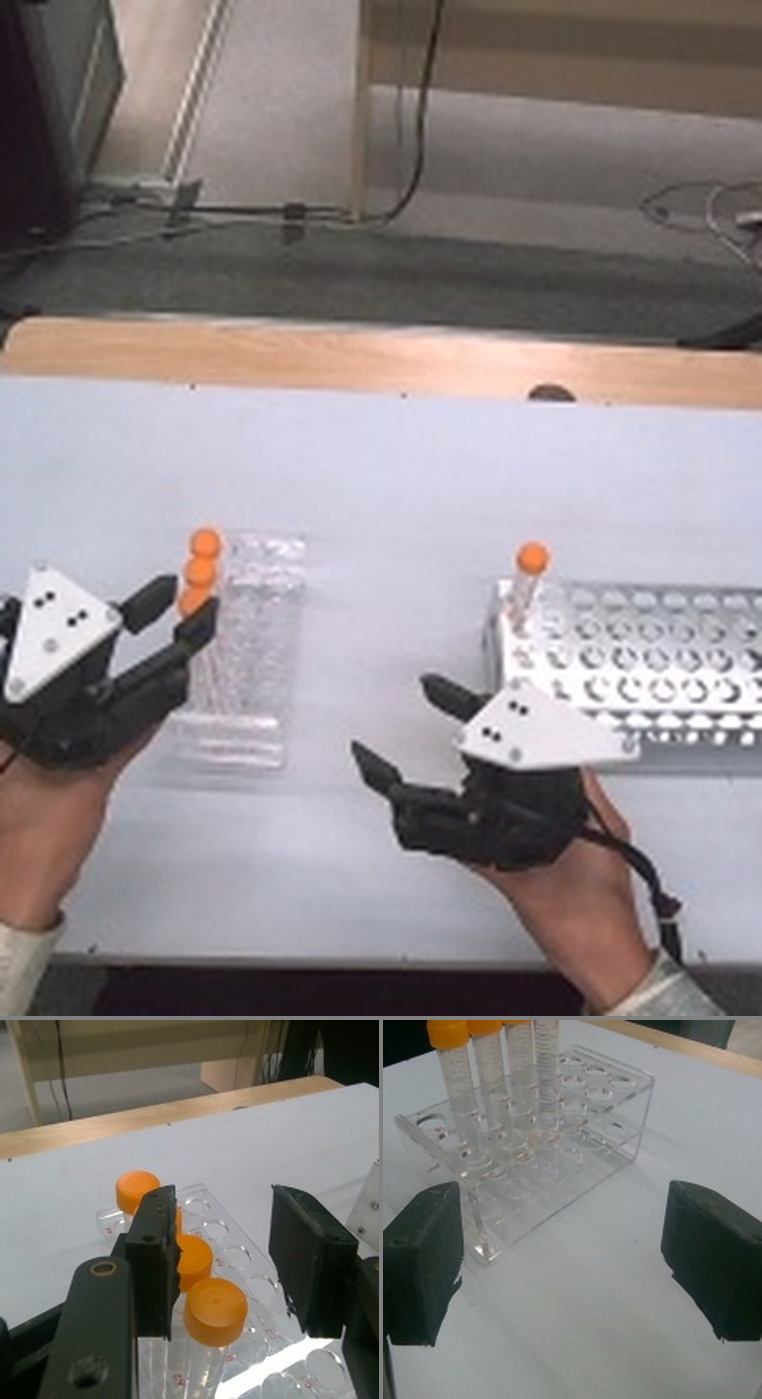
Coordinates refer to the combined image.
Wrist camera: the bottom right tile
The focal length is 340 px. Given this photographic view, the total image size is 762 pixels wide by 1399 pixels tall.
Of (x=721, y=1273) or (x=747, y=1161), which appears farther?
(x=747, y=1161)

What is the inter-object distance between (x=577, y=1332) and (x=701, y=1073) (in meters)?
0.345

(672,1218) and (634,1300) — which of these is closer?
(672,1218)

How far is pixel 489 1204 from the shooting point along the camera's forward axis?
0.660 feet

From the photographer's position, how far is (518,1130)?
20.1 centimetres

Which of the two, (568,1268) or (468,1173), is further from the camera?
(568,1268)

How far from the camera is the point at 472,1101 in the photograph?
20.8 cm

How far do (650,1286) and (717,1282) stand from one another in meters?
0.132

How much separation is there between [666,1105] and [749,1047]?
7.489ft

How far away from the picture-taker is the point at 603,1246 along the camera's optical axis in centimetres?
23.0

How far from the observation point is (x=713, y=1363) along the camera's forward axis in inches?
7.22

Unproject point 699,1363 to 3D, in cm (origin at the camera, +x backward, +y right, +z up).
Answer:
(-18.3, 6.5, -7.9)

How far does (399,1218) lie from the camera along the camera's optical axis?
0.253 ft

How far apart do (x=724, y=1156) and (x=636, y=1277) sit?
15.2cm

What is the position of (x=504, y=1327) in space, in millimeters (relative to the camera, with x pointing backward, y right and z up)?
(-188, -38, -65)

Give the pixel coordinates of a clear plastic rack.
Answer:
(552,1168)

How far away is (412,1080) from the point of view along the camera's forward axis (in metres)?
0.375

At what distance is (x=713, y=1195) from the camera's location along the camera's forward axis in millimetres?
94
